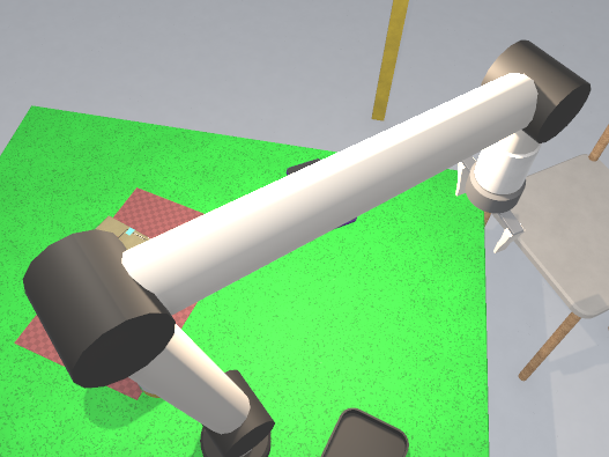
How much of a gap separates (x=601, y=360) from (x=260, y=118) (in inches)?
60.55

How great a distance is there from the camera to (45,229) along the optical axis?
1.07m

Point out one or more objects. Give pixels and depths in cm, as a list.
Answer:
- tray [361, 456]: 86.5 cm

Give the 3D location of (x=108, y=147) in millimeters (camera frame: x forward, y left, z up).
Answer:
(1182, 380, 157)

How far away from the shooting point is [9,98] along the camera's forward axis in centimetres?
250.4

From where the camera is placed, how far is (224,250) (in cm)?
44.1

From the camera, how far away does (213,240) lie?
1.445 ft

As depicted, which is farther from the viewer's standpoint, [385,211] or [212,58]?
[212,58]

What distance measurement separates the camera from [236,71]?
266.9 centimetres

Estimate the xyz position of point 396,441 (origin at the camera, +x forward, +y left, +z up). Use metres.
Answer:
(0.879, -0.133, -0.305)

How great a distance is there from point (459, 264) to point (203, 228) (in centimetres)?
71.1

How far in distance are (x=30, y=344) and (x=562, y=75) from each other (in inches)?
32.49

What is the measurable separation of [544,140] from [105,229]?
71.2 centimetres

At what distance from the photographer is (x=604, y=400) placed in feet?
6.14

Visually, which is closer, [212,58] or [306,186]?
[306,186]

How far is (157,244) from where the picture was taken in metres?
0.43

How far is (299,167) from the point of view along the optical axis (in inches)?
45.87
